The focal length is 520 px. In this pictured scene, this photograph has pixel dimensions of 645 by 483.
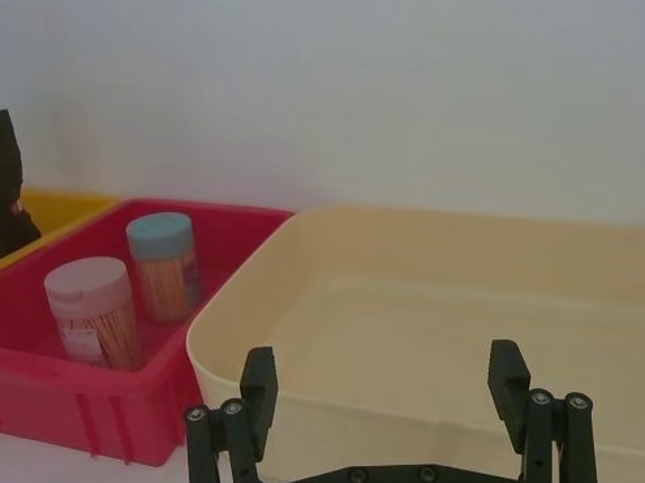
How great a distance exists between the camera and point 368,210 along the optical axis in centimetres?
45.8

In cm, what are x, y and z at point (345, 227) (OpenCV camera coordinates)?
(2.2, -1.3, 46.7)

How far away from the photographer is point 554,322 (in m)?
0.419

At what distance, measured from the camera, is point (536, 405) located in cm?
13.9

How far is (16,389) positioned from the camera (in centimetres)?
30.3

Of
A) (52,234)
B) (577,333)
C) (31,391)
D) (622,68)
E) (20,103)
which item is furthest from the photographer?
(20,103)

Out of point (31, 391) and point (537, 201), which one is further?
point (537, 201)

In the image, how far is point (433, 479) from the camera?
10.7cm

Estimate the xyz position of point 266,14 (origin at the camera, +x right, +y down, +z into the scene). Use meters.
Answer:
(-0.045, -0.186, 0.425)

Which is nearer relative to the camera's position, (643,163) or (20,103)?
(643,163)

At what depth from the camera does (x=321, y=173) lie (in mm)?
468

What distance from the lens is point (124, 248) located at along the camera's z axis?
500 millimetres

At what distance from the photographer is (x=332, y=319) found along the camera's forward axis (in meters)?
0.437

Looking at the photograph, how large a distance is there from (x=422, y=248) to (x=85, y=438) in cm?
29.4

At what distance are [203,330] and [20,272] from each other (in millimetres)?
179

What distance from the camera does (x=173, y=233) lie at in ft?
1.333

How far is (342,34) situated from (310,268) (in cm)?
20.1

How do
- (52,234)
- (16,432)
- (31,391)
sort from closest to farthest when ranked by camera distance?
(31,391)
(16,432)
(52,234)

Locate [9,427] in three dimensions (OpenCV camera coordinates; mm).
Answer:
(-194, 116, 331)

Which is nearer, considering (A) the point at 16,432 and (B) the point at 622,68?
(A) the point at 16,432

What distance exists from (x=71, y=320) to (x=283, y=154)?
0.224 meters

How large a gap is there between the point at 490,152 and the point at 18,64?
0.448 meters

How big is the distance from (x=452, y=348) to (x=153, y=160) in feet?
1.088
